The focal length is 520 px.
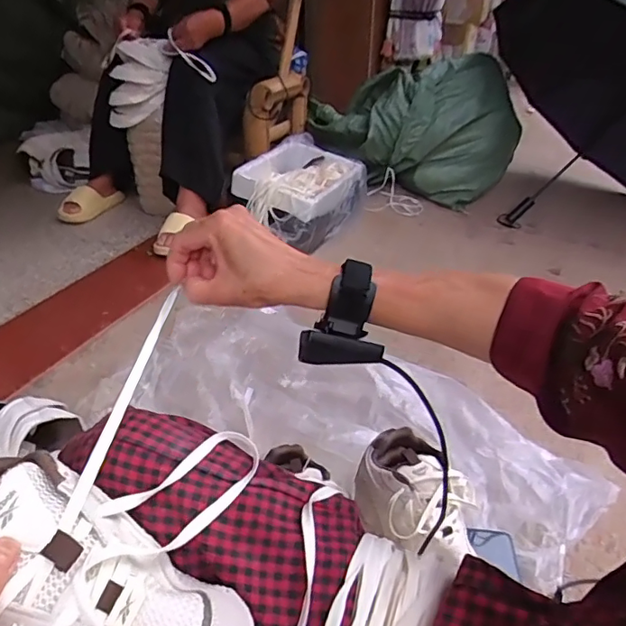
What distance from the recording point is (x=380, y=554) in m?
0.38

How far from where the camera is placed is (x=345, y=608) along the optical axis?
323 mm

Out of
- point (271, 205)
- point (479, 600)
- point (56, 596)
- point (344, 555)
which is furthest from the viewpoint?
point (271, 205)

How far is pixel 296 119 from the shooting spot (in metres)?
1.76

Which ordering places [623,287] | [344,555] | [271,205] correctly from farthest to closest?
1. [623,287]
2. [271,205]
3. [344,555]

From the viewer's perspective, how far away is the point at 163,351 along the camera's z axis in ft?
3.37

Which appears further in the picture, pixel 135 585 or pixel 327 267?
pixel 327 267

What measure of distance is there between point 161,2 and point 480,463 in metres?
1.49

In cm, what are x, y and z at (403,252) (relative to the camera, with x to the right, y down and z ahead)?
(26.8, -18.1, 160.4)

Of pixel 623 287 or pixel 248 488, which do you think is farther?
pixel 623 287

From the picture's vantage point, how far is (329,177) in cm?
149.0

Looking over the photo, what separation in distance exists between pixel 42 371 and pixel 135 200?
745 millimetres

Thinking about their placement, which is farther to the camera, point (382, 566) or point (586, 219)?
point (586, 219)

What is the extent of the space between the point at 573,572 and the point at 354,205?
102.3 cm

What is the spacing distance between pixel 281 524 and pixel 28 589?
0.16 m

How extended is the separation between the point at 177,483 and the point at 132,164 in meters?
1.30

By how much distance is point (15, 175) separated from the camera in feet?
5.53

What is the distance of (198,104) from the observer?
1.37 m

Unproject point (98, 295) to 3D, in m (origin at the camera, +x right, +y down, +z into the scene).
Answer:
(-0.490, -0.040, 1.161)

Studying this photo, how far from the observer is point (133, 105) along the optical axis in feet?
4.32

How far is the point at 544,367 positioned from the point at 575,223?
1590 millimetres

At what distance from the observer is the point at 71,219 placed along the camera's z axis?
1.46m

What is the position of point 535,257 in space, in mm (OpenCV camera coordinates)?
(667, -166, 1645)
